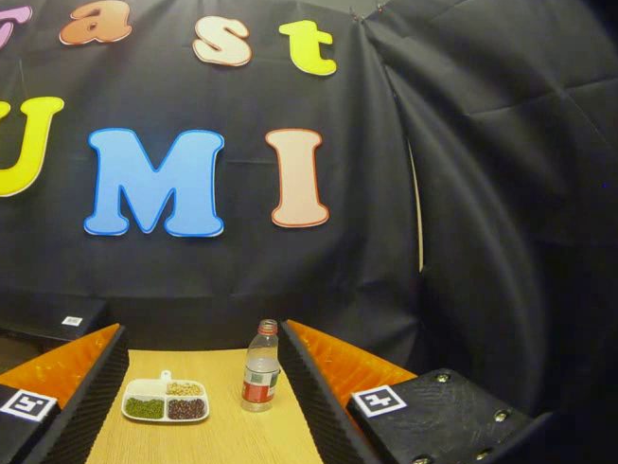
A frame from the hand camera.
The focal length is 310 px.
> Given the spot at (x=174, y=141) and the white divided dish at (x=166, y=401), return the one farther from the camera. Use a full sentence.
Of the pair the spot at (x=174, y=141) and the white divided dish at (x=166, y=401), the one farther out is the spot at (x=174, y=141).
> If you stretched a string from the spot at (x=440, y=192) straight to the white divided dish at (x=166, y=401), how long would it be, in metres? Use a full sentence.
Taking depth into account, the spot at (x=440, y=192) and the white divided dish at (x=166, y=401) are 0.931m apart.
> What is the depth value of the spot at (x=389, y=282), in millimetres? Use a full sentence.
Along the camera's viewing axis, the spot at (x=389, y=282) is 936mm out.
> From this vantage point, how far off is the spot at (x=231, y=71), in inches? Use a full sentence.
In this image, the depth of the spot at (x=231, y=71) is roughly 31.3in.
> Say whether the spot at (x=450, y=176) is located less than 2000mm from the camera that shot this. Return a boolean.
True
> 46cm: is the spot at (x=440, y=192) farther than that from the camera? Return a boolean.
True
